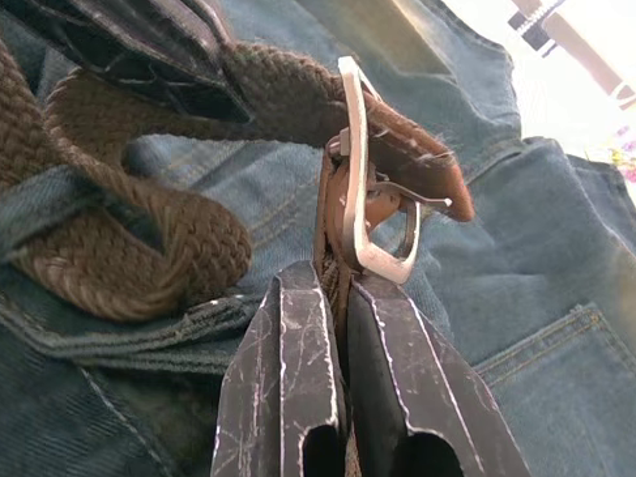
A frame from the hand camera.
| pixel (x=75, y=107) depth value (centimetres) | 13.0 |
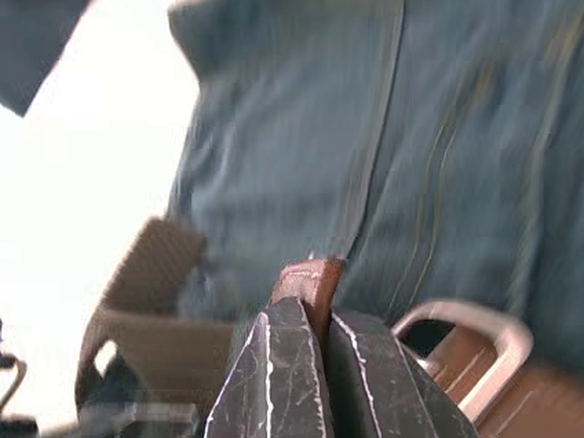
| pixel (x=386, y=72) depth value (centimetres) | 27.5 |
